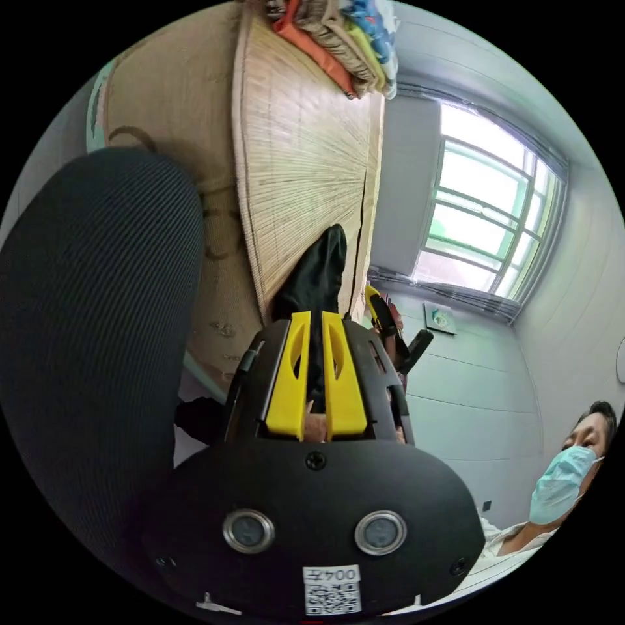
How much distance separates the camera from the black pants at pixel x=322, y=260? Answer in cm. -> 38.6
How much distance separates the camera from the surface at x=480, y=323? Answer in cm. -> 234.1
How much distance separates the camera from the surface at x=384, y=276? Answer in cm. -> 271.1
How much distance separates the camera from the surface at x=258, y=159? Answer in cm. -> 15.2
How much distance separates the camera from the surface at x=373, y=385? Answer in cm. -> 7.4
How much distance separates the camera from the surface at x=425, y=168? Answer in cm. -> 158.1
